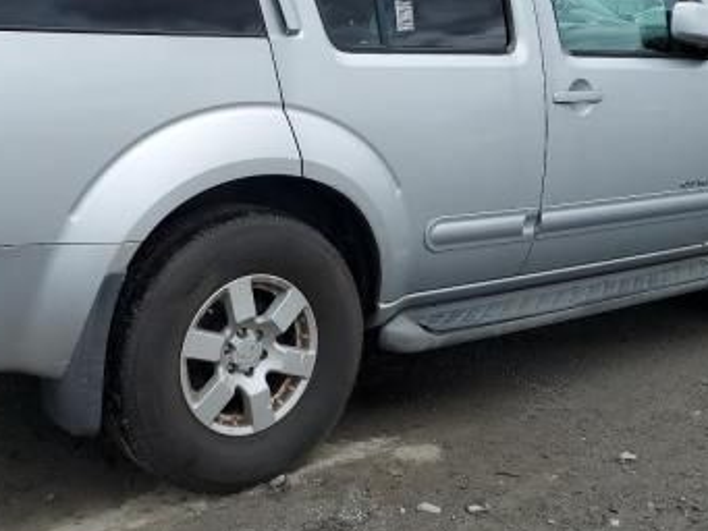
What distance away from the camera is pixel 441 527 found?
3254mm

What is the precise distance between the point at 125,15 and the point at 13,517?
148 cm

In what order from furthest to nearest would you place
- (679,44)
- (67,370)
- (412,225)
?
(679,44) → (412,225) → (67,370)

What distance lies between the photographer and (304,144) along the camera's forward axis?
3.33 metres

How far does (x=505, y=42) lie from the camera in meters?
3.92

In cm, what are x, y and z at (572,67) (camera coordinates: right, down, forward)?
(78, -71, 406)

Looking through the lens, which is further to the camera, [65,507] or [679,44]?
[679,44]

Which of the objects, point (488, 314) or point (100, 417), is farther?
point (488, 314)

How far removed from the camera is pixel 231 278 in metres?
3.23

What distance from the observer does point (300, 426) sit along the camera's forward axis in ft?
11.5

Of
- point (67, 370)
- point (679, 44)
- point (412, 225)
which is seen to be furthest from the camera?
point (679, 44)

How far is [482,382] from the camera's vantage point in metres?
4.52

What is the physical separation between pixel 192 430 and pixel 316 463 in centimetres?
58

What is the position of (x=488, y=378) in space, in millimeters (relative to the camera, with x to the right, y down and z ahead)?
(536, 448, 4571)

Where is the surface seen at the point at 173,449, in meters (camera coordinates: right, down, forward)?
(-0.51, 0.52, 3.21)

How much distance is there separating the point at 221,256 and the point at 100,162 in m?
0.44

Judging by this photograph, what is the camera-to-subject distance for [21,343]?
9.78 ft

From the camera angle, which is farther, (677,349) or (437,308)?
(677,349)

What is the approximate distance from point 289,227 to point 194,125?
0.44m

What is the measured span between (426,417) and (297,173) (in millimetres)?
1214

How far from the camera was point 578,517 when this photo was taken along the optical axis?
3.34 m

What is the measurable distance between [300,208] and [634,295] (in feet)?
5.19

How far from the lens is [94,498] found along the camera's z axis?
3.41 metres
